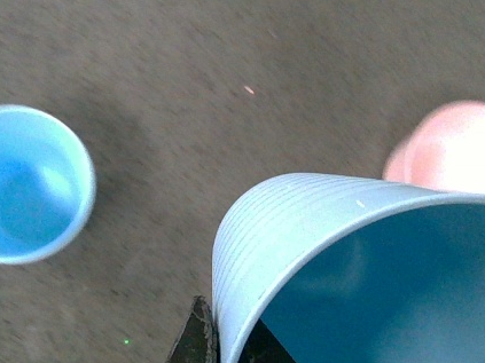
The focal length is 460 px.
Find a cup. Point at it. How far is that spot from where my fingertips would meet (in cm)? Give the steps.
Where the fingertips would meet: at (216, 308), depth ≈ 10.0 cm
Cup: at (10, 176), depth ≈ 29.2 cm
Forward = object depth - fingertip depth = 29.2 - 10.0 = 19.2 cm
Right of the fingertips ≈ -11.6 cm
Down from the fingertips ≈ -4.1 cm
Total distance = √(forward² + right² + down²) = √(19.2² + (-11.6)² + (-4.1)²) = 22.8 cm
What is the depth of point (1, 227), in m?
0.284
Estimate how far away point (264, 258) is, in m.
0.087
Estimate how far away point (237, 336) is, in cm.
7.6
